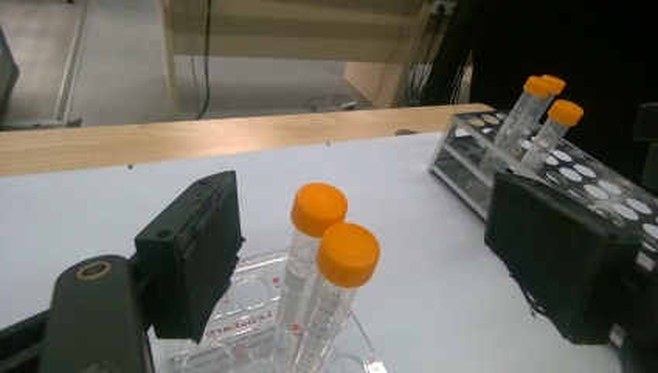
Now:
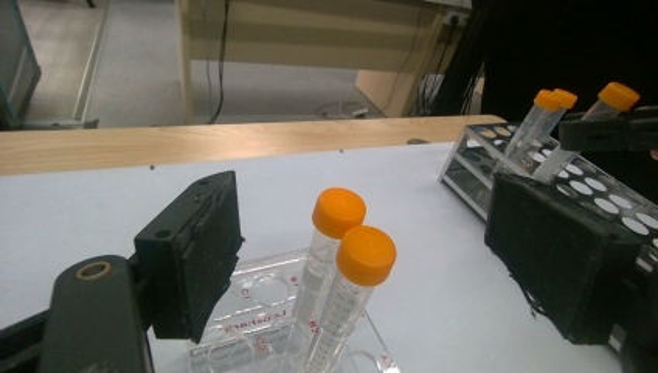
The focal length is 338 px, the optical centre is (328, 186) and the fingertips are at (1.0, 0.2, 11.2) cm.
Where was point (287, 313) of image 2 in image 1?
[272, 314]
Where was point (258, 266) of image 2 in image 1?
[239, 267]
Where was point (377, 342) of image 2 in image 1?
[364, 343]
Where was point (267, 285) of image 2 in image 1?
[248, 287]
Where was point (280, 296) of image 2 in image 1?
[261, 298]
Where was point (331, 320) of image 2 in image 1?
[314, 323]
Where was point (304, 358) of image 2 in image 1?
[290, 362]
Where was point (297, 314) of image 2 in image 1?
[281, 315]
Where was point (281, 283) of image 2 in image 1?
[262, 285]
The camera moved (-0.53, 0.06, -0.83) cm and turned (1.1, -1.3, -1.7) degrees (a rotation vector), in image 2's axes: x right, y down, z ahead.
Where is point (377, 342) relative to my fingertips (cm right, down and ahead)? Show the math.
Same point in image 1: (364, 343)
Lens distortion: small
With the camera's turn undone = (364, 343) rotated by (-1.1, 1.3, 1.7) degrees = (367, 353)
Disparity in y = 353 - 342 = 11 px
Pixels from centre = 353 - 186 = 167 px
Depth = (focal length * move down - pixels from centre * move ahead) / disparity = (338 * 0.06 - 167 * (-0.83)) / 11 = (20.28 - (-138.61)) / 11 = 158.89 / 11 = 14.4 cm
Right of the camera = (x - centre x) * depth / focal length = (377 - 328) * 14.4 / 338 = 2.1 cm
Down from the camera = (y - centre y) * depth / focal length = (342 - 186) * 14.4 / 338 = 6.6 cm
Offset = (right, down, depth) - fingertips = (2.1, 6.6, 14.4) - (1.0, 0.2, 11.2) = (1.1, 6.4, 3.2) cm
Is that point where the fingertips would close? no
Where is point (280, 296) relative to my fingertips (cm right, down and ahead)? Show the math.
Same point in image 1: (261, 298)
Lens distortion: small
With the camera's turn undone = (261, 298) rotated by (-1.1, 1.3, 1.7) degrees = (265, 303)
Disparity in x = 265 - 280 = -15 px
Pixels from centre = 265 - 328 = -63 px
Depth = (focal length * move right - pixels from centre * move ahead) / disparity = (338 * (-0.53) - (-63) * (-0.83)) / (-15) = (-179.14 - 52.29) / (-15) = -231.43 / (-15) = 15.4 cm
Right of the camera = (x - centre x) * depth / focal length = (280 - 328) * 15.4 / 338 = -2.2 cm
Down from the camera = (y - centre y) * depth / focal length = (296 - 186) * 15.4 / 338 = 5.0 cm
Offset = (right, down, depth) - fingertips = (-2.2, 5.0, 15.4) - (1.0, 0.2, 11.2) = (-3.2, 4.8, 4.2) cm
Is that point where the fingertips would close? no
